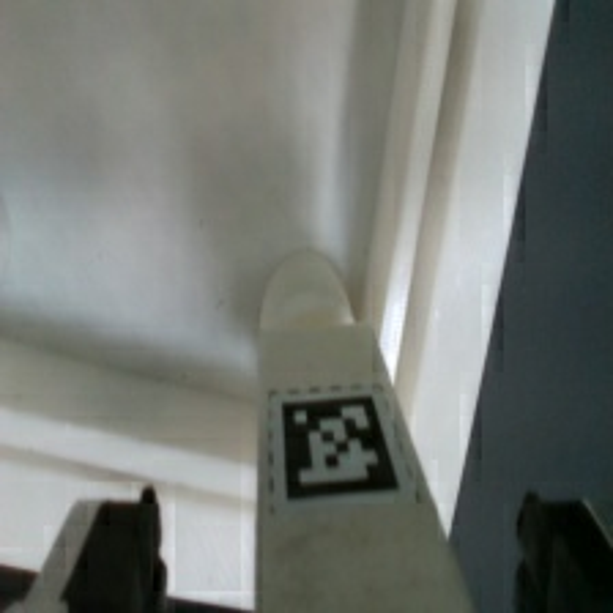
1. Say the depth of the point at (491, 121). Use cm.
It's about 12.0cm away.
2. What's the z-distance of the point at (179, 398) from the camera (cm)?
About 14.4cm from the camera.
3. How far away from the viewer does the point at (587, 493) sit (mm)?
About 185mm.
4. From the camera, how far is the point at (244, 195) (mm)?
The depth is 146mm.
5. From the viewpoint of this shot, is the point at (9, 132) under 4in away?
nope
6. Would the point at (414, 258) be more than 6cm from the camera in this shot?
yep
